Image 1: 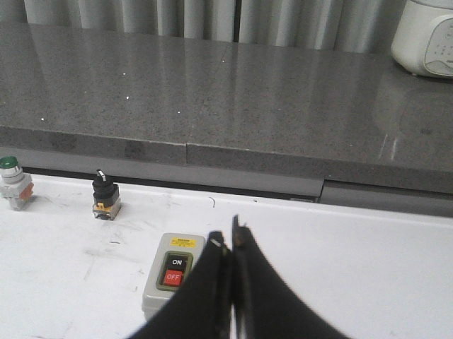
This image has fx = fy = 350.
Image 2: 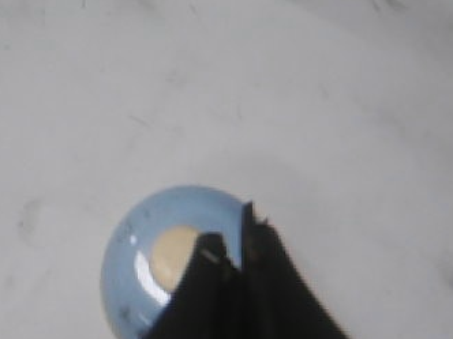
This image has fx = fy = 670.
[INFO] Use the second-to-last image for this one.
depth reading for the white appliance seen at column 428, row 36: 791 mm
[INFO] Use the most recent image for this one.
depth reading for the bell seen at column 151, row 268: 205 mm
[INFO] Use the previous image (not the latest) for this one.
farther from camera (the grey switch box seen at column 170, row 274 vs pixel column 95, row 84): Pixel column 95, row 84
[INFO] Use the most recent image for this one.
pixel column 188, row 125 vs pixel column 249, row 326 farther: Pixel column 188, row 125
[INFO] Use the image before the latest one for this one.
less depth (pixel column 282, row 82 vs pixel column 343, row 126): Pixel column 343, row 126
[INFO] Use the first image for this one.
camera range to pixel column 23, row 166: 608 mm
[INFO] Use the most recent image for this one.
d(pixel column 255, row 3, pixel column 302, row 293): 206 mm
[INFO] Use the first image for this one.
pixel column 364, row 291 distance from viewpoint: 442 mm
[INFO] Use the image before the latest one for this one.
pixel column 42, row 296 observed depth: 409 mm
